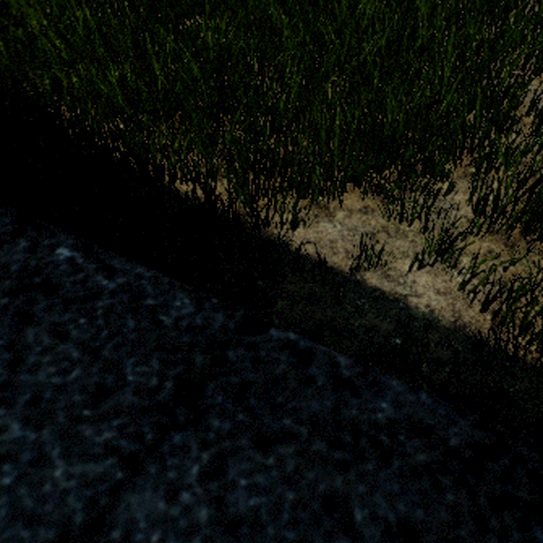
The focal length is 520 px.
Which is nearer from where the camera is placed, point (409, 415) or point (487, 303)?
point (409, 415)

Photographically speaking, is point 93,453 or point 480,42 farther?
point 480,42

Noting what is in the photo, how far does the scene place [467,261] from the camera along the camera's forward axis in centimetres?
368

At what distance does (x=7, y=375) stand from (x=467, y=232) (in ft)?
9.86

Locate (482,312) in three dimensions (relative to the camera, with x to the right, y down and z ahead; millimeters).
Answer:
(1413, 264, 3347)

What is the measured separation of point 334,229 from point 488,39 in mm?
3289

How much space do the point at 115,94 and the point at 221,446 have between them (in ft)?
11.6

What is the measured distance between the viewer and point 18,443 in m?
2.15

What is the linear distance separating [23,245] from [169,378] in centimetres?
118

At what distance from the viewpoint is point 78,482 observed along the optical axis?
2.05 meters

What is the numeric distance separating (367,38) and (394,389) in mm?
4194

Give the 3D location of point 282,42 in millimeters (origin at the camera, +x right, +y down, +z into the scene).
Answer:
(146, -2386, 5334)

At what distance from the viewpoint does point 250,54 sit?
5.10m

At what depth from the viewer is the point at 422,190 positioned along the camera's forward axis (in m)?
4.07

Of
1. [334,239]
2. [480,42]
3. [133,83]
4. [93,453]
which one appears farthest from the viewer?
[480,42]

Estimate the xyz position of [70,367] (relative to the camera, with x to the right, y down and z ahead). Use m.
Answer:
(-0.87, 0.42, 2.37)

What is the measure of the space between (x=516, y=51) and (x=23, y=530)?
593 cm

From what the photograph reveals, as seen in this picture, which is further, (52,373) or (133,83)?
(133,83)

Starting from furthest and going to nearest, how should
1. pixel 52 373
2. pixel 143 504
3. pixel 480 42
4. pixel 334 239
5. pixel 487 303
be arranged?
1. pixel 480 42
2. pixel 334 239
3. pixel 487 303
4. pixel 52 373
5. pixel 143 504

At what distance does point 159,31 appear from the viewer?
17.6ft

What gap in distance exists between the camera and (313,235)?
3856mm

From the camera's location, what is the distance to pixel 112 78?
430cm

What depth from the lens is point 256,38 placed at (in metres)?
5.35
